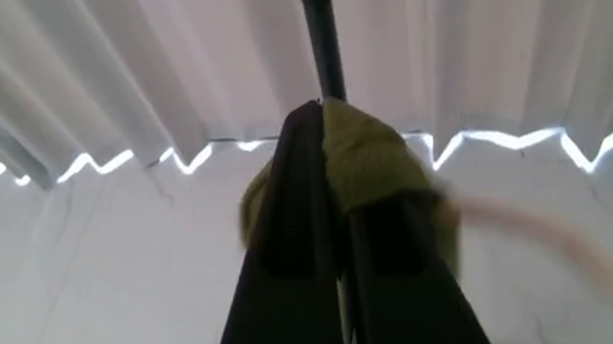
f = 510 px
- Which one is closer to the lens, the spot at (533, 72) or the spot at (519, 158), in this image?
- The spot at (533, 72)
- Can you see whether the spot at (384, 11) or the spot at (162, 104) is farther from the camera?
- The spot at (162, 104)
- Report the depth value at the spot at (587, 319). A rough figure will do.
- 118 cm
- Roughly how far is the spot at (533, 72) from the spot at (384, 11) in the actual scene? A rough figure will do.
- 40 cm
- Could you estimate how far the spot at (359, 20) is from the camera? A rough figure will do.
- 117 cm
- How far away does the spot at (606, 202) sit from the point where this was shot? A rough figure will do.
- 132 cm
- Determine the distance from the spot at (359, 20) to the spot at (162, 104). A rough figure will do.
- 63 cm
